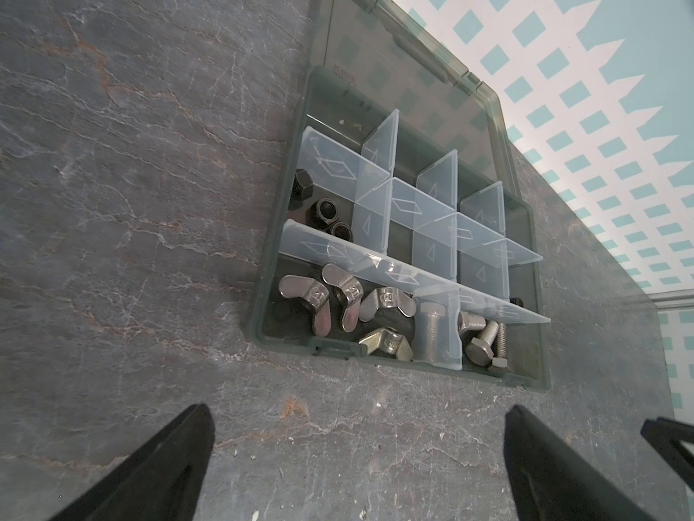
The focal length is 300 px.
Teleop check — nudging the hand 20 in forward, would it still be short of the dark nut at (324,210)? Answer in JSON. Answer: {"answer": false}
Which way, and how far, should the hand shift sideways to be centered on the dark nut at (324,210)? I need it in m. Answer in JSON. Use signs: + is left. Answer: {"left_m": 0.022}
